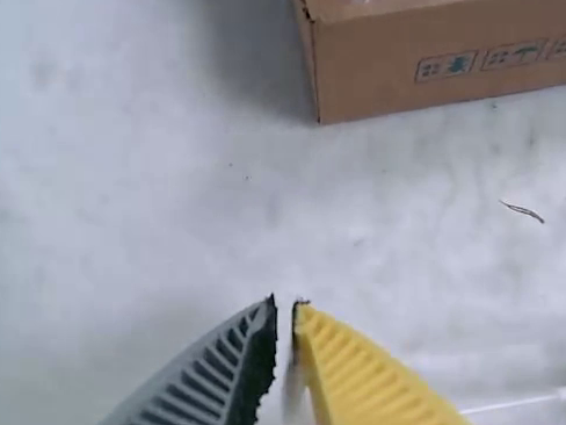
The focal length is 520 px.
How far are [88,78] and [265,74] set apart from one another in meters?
0.065

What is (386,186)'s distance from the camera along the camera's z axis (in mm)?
169

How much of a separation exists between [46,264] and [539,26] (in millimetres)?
166

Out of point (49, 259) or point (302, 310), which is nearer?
point (302, 310)

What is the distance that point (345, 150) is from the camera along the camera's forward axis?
6.87 inches

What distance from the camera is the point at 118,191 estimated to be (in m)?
0.180

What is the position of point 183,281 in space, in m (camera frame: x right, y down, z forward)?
(-0.031, 0.022, 0.167)

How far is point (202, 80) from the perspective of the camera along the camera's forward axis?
0.190 m

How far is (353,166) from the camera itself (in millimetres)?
172

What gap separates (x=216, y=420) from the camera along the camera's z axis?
8.9 centimetres

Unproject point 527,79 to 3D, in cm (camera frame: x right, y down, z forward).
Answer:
(8.0, -4.4, 16.8)

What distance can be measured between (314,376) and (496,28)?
10.5 cm

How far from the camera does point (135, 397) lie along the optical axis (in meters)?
0.093

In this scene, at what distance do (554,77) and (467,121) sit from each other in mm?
31

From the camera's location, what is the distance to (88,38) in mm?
203

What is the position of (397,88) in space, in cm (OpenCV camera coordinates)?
(3.6, -3.9, 16.4)

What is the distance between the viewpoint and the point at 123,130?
0.188 meters

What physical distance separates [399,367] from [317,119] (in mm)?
101

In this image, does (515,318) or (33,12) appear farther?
(33,12)

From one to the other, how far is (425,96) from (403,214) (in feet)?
0.131

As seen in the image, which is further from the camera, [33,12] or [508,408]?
[33,12]
